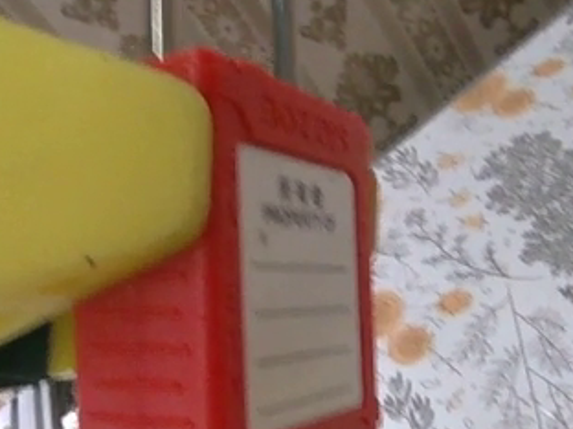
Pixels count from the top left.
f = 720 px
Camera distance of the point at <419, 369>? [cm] 43.3
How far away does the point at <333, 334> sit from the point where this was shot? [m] 0.085
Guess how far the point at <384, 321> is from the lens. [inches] 18.8
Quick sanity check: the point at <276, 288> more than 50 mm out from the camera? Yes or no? yes
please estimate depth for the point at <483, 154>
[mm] 540
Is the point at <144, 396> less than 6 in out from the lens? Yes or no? yes
